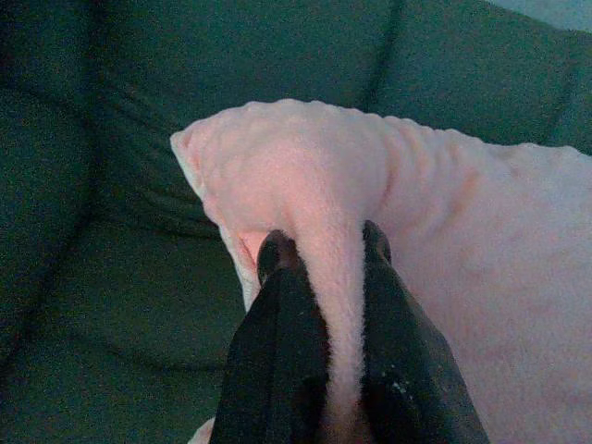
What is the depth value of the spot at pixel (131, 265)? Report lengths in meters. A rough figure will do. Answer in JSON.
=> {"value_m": 0.54}
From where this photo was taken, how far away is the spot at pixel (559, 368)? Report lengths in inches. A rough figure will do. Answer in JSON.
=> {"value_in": 4}
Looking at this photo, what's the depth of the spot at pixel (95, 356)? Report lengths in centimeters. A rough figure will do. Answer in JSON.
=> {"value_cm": 45}
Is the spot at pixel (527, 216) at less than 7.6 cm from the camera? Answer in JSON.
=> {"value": false}
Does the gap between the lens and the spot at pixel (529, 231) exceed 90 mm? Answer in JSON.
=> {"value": true}
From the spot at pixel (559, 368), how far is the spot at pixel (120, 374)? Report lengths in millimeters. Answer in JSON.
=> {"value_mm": 473}
